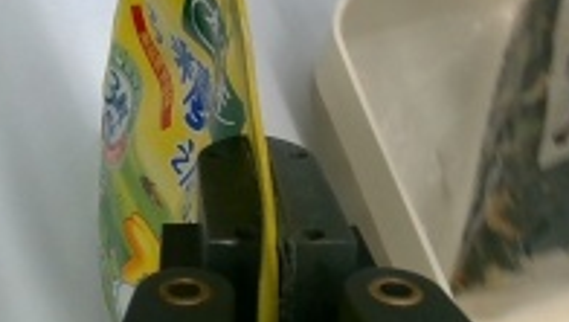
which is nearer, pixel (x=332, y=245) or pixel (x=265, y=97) The closer one is pixel (x=332, y=245).
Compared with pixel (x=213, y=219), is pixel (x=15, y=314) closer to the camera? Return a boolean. false
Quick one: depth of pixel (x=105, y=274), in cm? About 22.7 centimetres from the camera.
